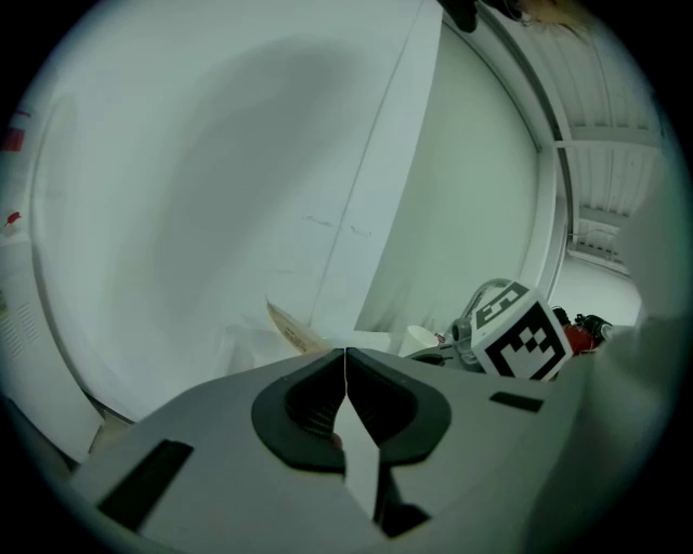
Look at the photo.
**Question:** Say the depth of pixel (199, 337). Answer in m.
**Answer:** Roughly 0.225 m from the viewpoint.

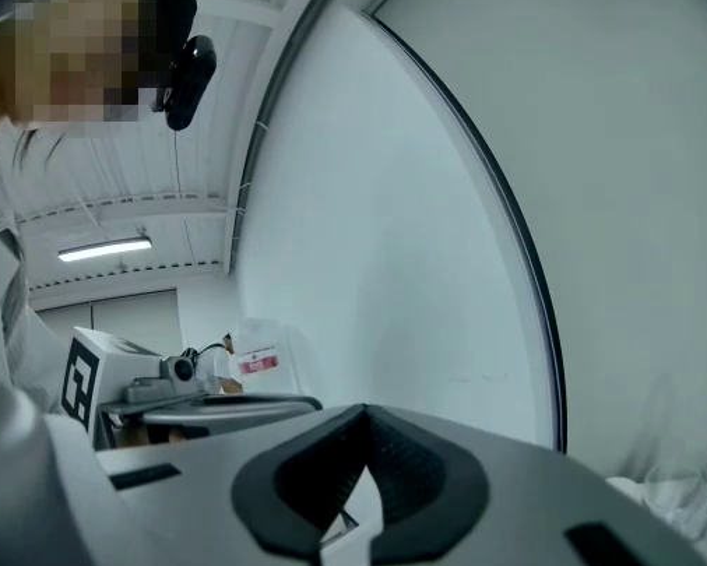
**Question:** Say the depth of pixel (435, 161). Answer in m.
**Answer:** Roughly 0.344 m from the viewpoint.

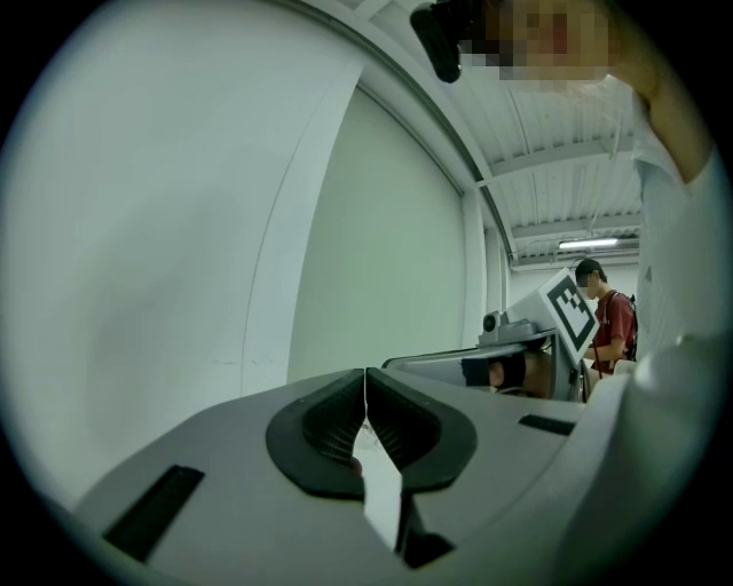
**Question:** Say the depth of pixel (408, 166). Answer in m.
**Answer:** Roughly 0.967 m from the viewpoint.

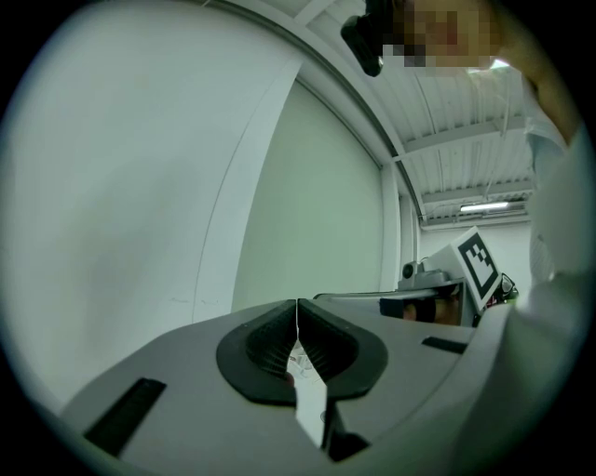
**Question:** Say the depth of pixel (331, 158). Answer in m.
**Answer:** Roughly 0.933 m from the viewpoint.

